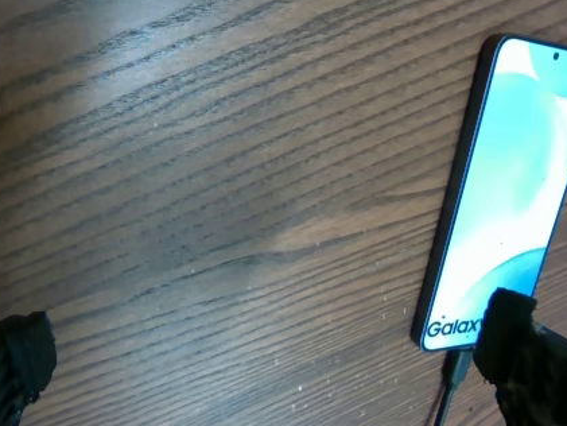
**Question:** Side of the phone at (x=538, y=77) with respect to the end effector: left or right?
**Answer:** Right.

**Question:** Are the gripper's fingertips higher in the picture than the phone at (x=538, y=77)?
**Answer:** No.

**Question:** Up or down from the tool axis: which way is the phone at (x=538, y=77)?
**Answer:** Up.

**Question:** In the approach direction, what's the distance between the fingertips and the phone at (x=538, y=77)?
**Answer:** 12.8 centimeters.

